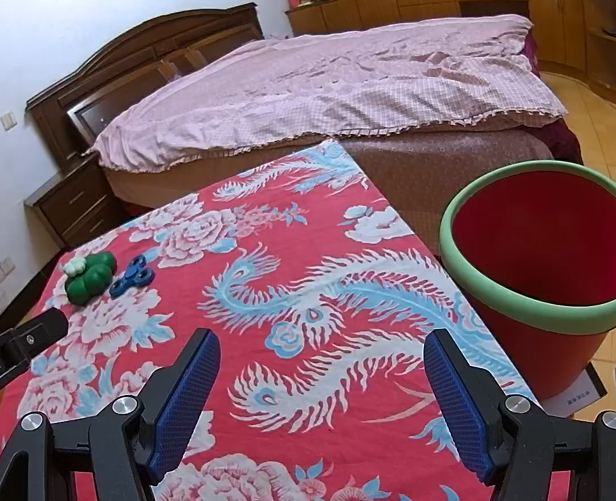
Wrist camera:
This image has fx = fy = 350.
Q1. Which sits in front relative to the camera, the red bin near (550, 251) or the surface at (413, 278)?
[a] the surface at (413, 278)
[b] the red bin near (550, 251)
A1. [a] the surface at (413, 278)

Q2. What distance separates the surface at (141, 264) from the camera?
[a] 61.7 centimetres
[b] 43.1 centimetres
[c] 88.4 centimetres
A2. [b] 43.1 centimetres

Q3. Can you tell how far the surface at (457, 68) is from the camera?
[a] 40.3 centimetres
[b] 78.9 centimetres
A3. [b] 78.9 centimetres

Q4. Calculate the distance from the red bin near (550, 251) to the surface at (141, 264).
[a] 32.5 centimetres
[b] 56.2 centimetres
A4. [b] 56.2 centimetres

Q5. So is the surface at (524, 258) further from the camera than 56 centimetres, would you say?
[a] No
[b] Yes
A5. [a] No

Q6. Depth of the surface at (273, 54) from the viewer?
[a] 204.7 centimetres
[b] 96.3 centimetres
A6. [a] 204.7 centimetres

